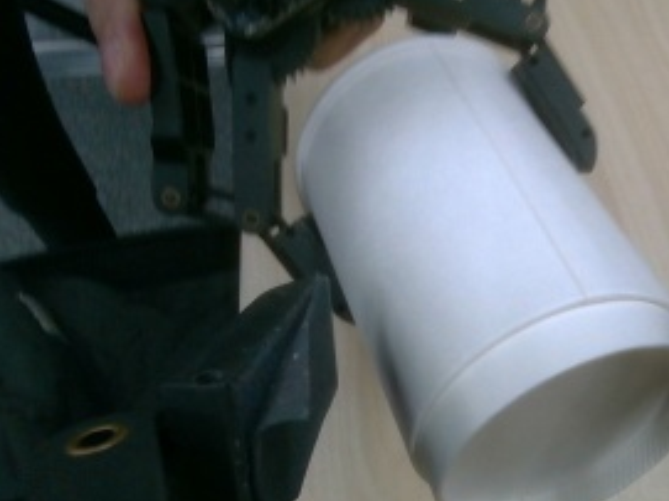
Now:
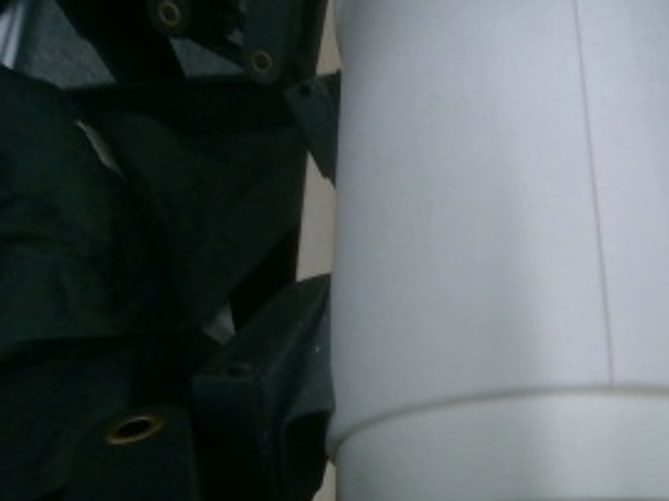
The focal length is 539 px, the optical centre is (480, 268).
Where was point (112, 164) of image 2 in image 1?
[53, 329]
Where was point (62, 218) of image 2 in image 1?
[9, 387]
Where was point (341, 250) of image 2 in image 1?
moved
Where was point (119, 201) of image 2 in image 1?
[63, 362]
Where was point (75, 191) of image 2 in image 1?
[20, 360]
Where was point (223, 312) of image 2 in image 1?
hidden
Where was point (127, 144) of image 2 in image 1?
[66, 308]
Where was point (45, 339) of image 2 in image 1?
out of view
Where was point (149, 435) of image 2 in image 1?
on the gripper
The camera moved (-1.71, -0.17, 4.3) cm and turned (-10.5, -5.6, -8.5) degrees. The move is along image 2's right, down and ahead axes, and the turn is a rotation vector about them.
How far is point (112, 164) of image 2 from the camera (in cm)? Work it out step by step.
Match in image 1: (53, 329)
Lens distortion: small
Corrected for the turn = (53, 329) rotated by (10.5, 5.6, 8.5) degrees = (133, 173)
Disparity in x = 133 - 112 = 21 px
Pixels from centre = 133 - 480 = -347 px
Depth = (focal length * move right - pixels from centre * move ahead) / disparity = (539 * (-1.71) - (-347) * 4.3) / 21 = (-921.69 - (-1492.1)) / 21 = 570.41 / 21 = 27.2 cm
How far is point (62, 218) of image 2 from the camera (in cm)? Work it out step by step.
Match in image 1: (9, 387)
Lens distortion: small
Corrected for the turn = (9, 387) rotated by (10.5, 5.6, 8.5) degrees = (95, 221)
Disparity in x = 95 - 62 = 33 px
Pixels from centre = 95 - 480 = -385 px
Depth = (focal length * move right - pixels from centre * move ahead) / disparity = (539 * (-1.71) - (-385) * 4.3) / 33 = (-921.69 - (-1655.5)) / 33 = 733.81 / 33 = 22.2 cm
